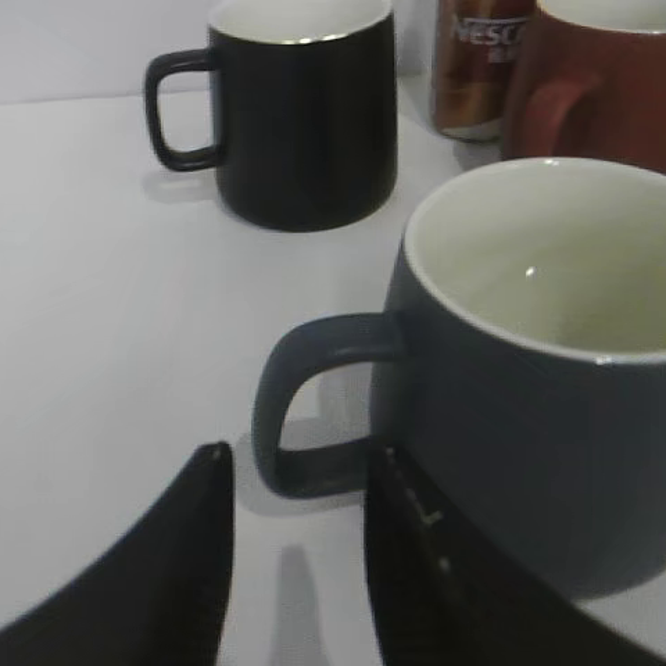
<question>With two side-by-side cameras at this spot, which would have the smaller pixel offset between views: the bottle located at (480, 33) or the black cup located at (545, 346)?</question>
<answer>The bottle.</answer>
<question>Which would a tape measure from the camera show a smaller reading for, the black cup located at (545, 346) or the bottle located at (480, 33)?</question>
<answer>The black cup.</answer>
